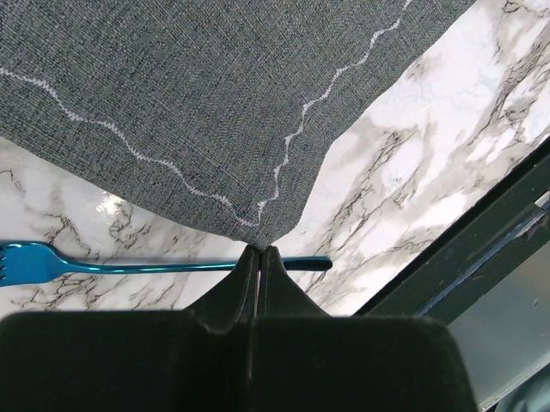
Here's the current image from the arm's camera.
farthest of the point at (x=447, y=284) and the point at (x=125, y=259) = The point at (x=447, y=284)
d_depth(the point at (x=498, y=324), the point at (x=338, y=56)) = 28cm
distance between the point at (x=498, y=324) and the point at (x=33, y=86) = 52cm
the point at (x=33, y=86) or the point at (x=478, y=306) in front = The point at (x=33, y=86)
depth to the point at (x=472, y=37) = 18cm
